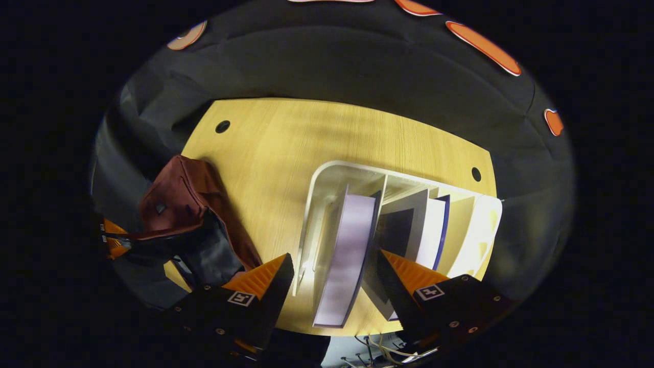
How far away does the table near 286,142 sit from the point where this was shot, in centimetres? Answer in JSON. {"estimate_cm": 40.4}
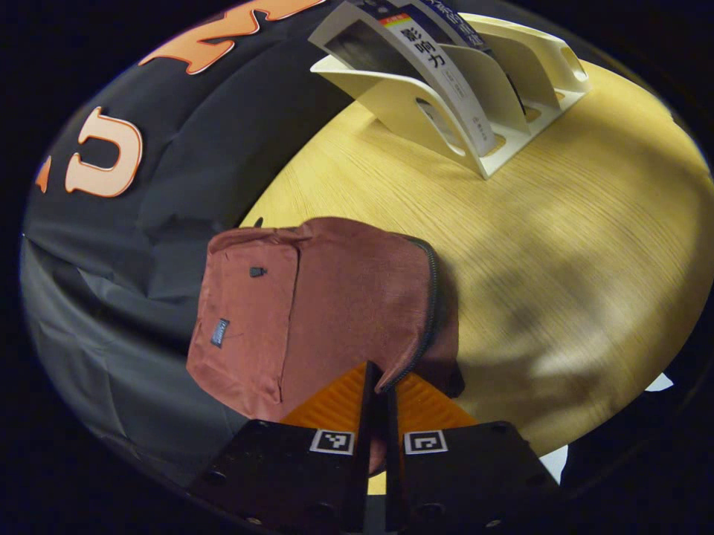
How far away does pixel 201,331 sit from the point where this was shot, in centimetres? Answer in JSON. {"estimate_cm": 33.1}
